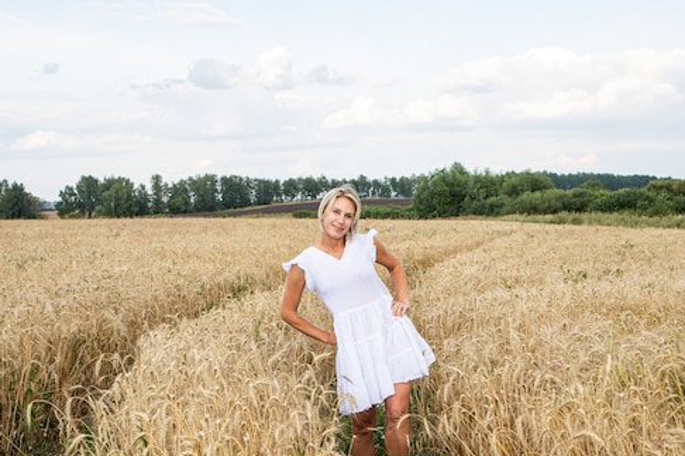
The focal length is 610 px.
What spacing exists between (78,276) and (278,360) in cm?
810

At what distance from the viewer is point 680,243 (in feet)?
61.4

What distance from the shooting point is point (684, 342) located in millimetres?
4931

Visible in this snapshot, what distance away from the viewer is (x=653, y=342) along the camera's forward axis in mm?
5133

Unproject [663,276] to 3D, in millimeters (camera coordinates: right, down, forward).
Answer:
(5199, 779, 9760)

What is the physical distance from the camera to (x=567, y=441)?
127 inches

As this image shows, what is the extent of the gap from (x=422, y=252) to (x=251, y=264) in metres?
6.02

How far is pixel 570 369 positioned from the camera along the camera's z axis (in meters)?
4.40

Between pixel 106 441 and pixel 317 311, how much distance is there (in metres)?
4.18

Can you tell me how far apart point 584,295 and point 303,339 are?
3.81 m

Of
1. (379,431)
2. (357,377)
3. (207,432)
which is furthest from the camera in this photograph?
(379,431)

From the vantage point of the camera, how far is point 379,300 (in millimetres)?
4397

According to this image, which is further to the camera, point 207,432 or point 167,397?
point 167,397

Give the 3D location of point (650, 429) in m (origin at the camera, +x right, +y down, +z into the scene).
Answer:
(1.82, 1.19, 3.54)

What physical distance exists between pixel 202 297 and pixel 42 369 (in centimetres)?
557

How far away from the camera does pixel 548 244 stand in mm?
18974

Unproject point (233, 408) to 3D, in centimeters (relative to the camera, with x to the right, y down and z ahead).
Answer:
(-68, 112, 378)

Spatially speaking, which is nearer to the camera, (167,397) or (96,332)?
(167,397)

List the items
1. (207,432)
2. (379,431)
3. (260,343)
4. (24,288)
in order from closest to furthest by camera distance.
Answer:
(207,432), (379,431), (260,343), (24,288)

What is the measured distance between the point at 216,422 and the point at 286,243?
17.8 m

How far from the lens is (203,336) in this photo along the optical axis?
19.3 feet

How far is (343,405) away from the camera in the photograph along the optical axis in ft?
13.6
